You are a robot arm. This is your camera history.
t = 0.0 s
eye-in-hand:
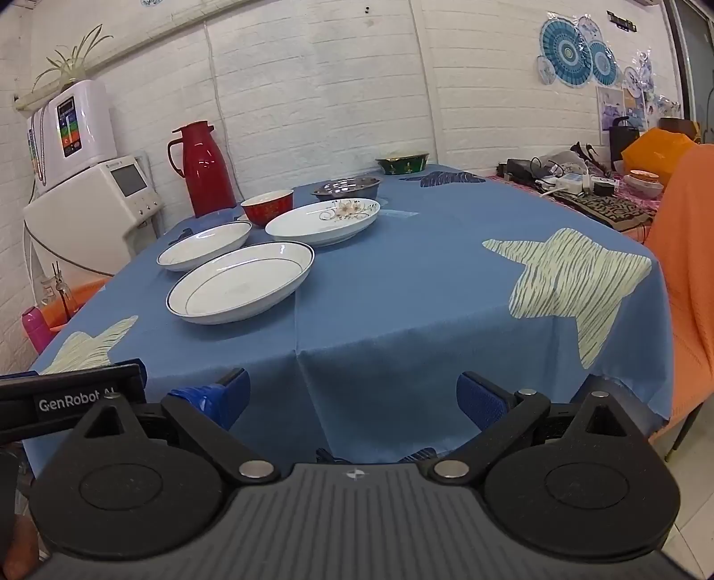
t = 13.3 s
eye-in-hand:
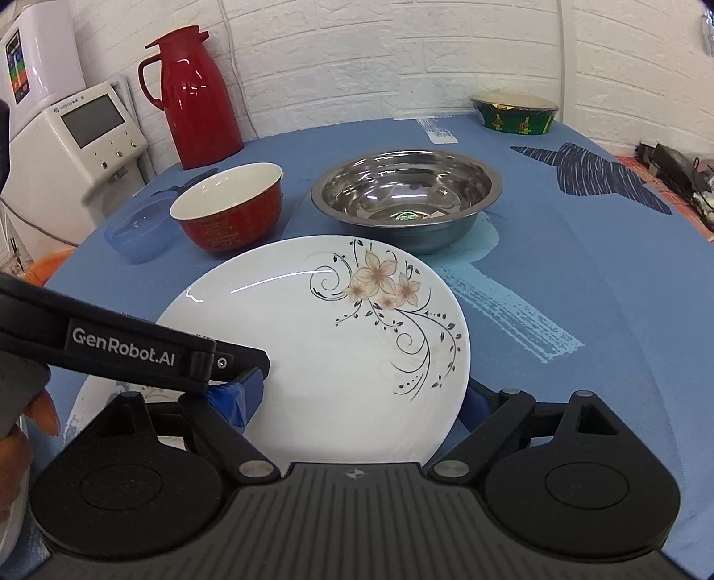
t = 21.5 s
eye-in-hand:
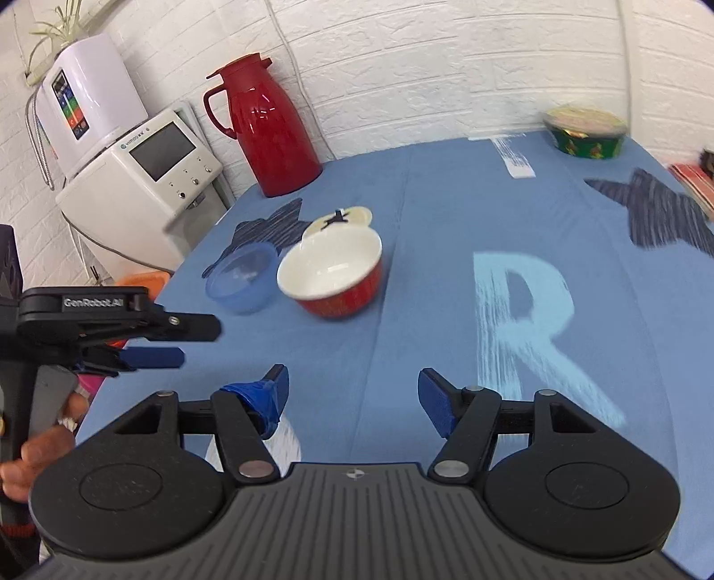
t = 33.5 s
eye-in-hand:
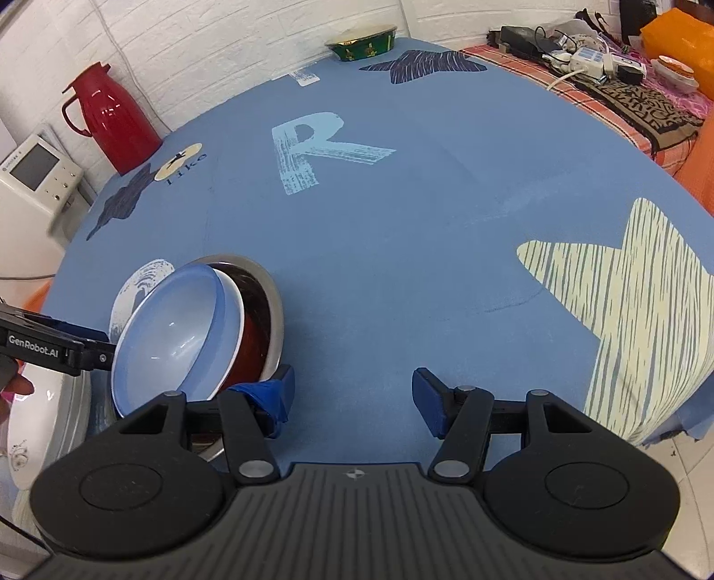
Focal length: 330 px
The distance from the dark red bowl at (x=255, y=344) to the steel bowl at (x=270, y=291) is 3.3cm.
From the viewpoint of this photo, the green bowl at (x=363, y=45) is 54.9cm away.
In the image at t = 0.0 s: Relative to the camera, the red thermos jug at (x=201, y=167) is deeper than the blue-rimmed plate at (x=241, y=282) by 47.2cm.
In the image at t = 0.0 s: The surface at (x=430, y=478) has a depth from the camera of 5.5cm.
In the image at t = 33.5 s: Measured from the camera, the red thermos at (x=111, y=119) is 52.9cm away.
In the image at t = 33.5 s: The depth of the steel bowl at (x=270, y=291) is 18.3cm.
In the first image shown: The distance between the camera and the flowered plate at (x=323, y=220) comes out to 56.6cm.
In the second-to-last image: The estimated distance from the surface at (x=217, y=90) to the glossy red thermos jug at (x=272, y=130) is 14.8cm.
